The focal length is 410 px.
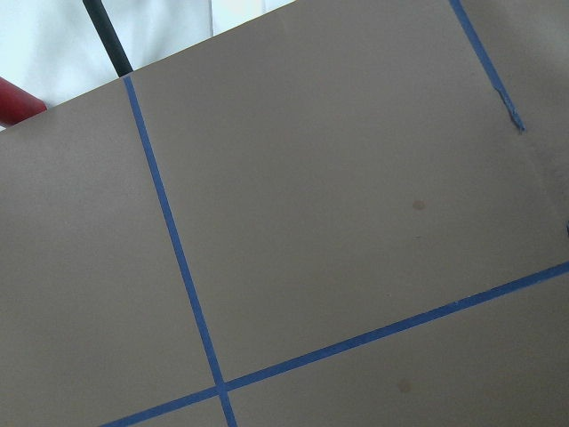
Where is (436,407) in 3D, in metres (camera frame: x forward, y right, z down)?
(0.418, 0.154, 0.195)

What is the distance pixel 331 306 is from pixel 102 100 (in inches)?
15.18

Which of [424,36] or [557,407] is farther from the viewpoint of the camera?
[424,36]

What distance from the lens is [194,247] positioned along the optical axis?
0.483m

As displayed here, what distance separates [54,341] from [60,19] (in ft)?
1.709

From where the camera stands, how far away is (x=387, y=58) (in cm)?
48.1

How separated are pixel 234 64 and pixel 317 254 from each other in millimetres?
256

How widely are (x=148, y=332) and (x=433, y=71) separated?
0.442 m

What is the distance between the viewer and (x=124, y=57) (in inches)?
23.83

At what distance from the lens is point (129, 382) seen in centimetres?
47.1

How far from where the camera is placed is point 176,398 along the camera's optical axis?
0.460 m

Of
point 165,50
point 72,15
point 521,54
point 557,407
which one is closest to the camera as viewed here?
point 557,407

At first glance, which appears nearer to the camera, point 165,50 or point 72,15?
point 165,50

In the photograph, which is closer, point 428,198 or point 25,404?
point 428,198

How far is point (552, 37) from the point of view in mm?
455

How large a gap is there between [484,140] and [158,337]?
1.396 ft

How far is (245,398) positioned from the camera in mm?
449

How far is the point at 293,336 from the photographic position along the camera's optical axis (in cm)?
45.1

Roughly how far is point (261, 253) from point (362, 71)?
0.792ft

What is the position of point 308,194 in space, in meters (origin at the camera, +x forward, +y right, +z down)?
(0.472, 0.027, -0.025)

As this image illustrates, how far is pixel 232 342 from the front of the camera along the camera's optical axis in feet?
1.509

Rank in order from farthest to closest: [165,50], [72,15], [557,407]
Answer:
[72,15] → [165,50] → [557,407]

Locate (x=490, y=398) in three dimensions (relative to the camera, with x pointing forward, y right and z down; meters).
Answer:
(0.412, 0.205, 0.183)
